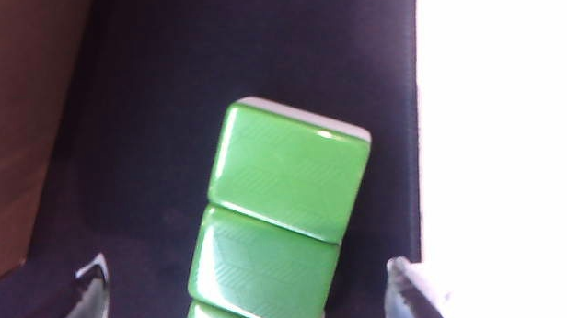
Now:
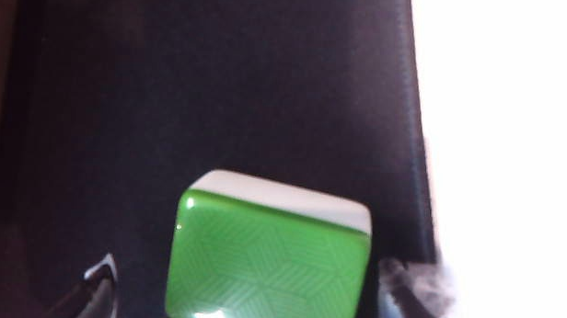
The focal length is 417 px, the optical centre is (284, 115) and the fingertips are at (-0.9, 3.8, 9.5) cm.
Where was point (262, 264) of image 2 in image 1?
[286, 160]
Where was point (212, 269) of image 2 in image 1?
[247, 163]
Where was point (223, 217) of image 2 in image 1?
[259, 124]
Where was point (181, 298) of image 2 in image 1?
[222, 185]
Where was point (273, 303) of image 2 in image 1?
[293, 190]
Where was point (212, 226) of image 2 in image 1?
[250, 130]
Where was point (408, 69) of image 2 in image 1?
[409, 25]
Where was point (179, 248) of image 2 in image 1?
[225, 145]
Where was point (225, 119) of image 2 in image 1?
[261, 57]
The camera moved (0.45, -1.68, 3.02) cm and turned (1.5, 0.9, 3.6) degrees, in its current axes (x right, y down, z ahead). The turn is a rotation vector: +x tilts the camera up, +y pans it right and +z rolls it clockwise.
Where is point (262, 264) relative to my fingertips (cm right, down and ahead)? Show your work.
Match in image 1: (286, 160)
Lens distortion: small
Corrected for the turn = (286, 160) rotated by (-1.5, -0.9, -3.6) degrees = (283, 171)
Parallax in y = 171 - 264 = -93 px
Pixels from centre = 171 - 115 = 56 px
Depth = (focal length * move down - pixels from centre * move ahead) / parallax = (417 * (-1.68) - 56 * 3.02) / (-93) = (-700.56 - 169.12) / (-93) = -869.68 / (-93) = 9.4 cm
Right of the camera = (x - centre x) * depth / focal length = (262 - 284) * 9.4 / 417 = -0.5 cm
Down from the camera = (y - centre y) * depth / focal length = (264 - 115) * 9.4 / 417 = 3.4 cm
From the fingertips = (right, down, depth) - fingertips = (-0.5, 3.4, 9.4) - (-0.9, 3.8, 9.5) = (0.4, -0.4, -0.1) cm
Between the fingers? yes
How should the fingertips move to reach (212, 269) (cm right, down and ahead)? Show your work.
Match in image 1: (247, 163)
Lens distortion: small
Corrected for the turn = (247, 163) rotated by (-1.5, -0.9, -3.6) degrees = (244, 177)
Parallax in y = 177 - 269 = -92 px
Pixels from centre = 177 - 115 = 62 px
Depth = (focal length * move down - pixels from centre * move ahead) / parallax = (417 * (-1.68) - 62 * 3.02) / (-92) = (-700.56 - 187.24) / (-92) = -887.8 / (-92) = 9.7 cm
Right of the camera = (x - centre x) * depth / focal length = (212 - 284) * 9.7 / 417 = -1.7 cm
Down from the camera = (y - centre y) * depth / focal length = (269 - 115) * 9.7 / 417 = 3.6 cm
From the fingertips = (right, down, depth) - fingertips = (-1.7, 3.6, 9.7) - (-0.9, 3.8, 9.5) = (-0.8, -0.2, 0.2) cm
Between the fingers? yes
